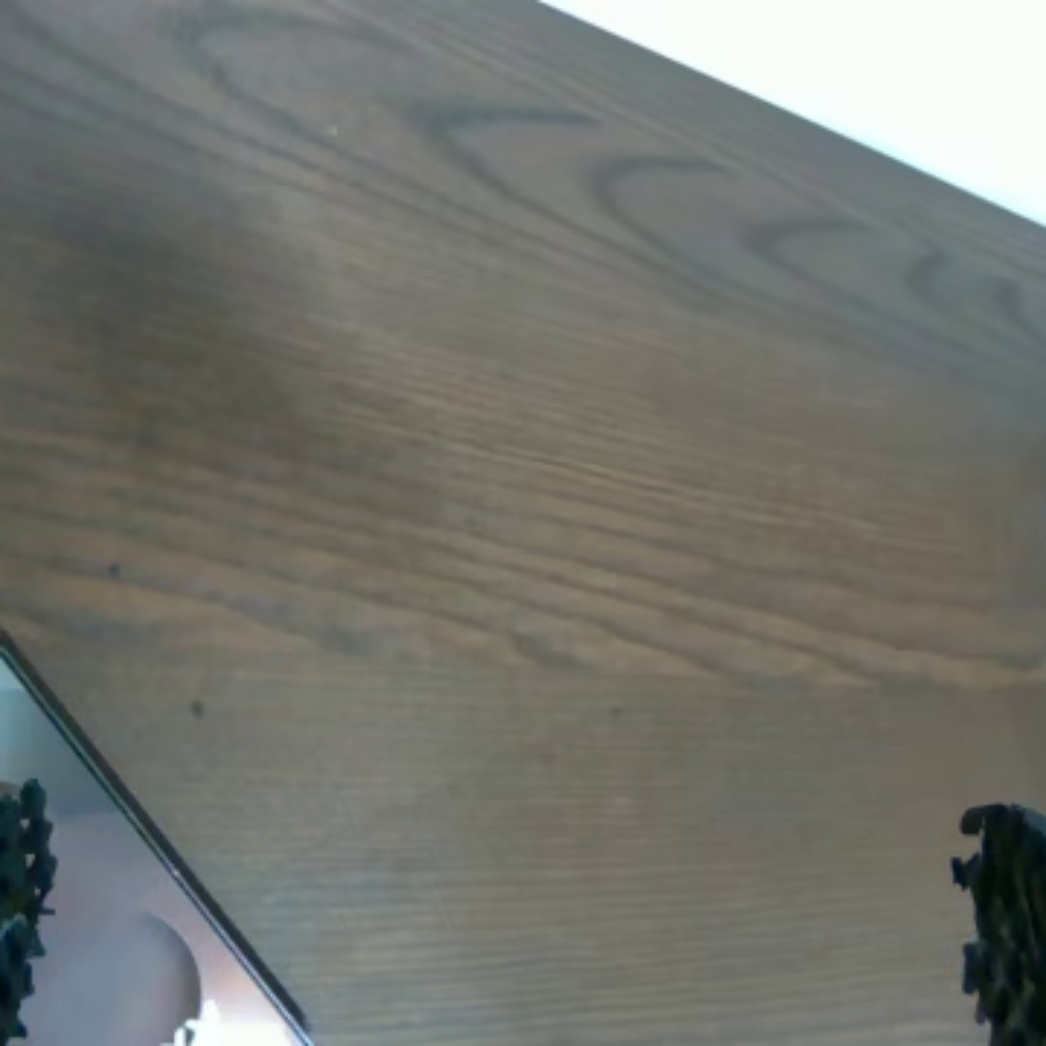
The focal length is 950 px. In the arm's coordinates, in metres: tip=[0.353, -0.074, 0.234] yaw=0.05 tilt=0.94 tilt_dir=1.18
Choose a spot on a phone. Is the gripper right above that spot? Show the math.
Phone: pixel (152, 974)
Going straight down, the gripper lands at: (142, 869)
Offset right in the image ≈ 0.008 m
Offset up in the image ≈ -0.029 m
Image right, in the arm's axes = (cos(yaw), sin(yaw)) = (cos(0.05), sin(0.05)) = (0.999, 0.050)
Image up, in the arm's axes = (-sin(yaw), cos(yaw)) = (-0.050, 0.999)
Move = offset right * image right + offset up * image up = 0.008 * (0.999, 0.050) + (-0.029) * (-0.050, 0.999) = (0.009, -0.029) m
New position = tip + move = (0.353, -0.074) + (0.009, -0.029) = (0.362, -0.103) m
Distance to move = sqrt(0.009^2 + (-0.029)^2) = 0.030 m
Lined up (within 0.02 m)? 0.030 >= 0.02, so no
